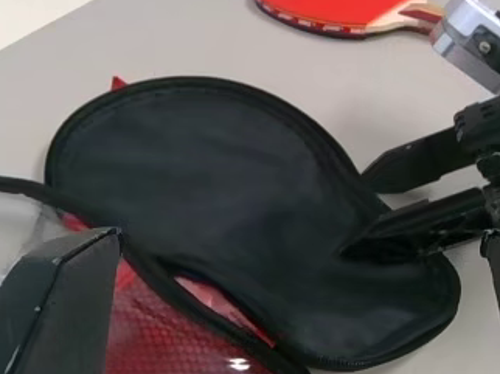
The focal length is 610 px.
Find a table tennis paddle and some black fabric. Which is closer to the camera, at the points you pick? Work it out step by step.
Table tennis paddle: at (345, 0), depth ≈ 58.6 cm
Black fabric: at (225, 182), depth ≈ 39.1 cm
Compare the depths: 39.1 < 58.6
Closer to the camera: black fabric
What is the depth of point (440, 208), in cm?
30.7
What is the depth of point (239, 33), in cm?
57.1
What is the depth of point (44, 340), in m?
0.067
